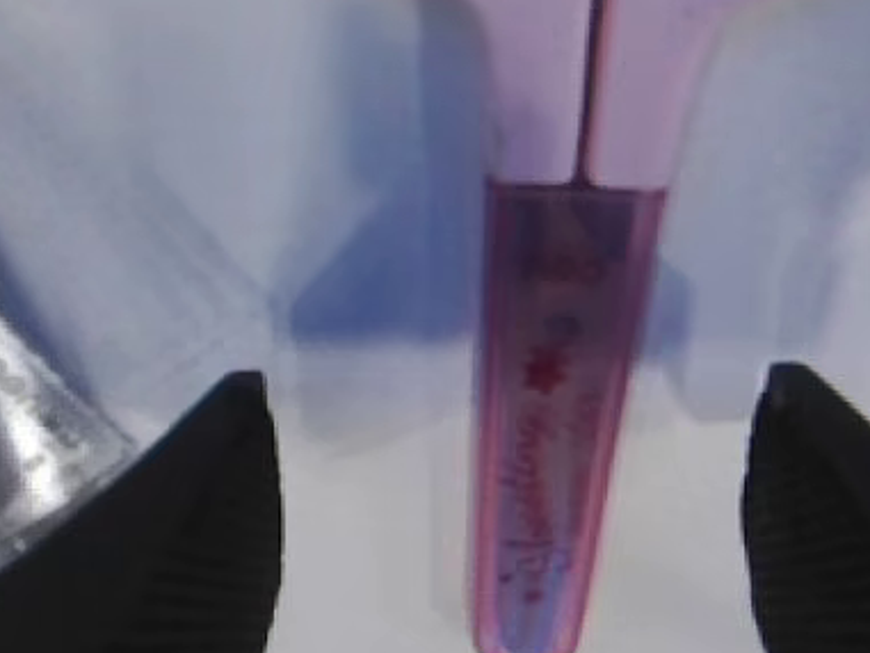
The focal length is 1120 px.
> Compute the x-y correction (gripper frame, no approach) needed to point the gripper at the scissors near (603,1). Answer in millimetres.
9 millimetres to the right / 43 millimetres up
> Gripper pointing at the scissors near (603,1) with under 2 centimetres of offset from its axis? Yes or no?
No
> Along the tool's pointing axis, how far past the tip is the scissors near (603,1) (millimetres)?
6 millimetres
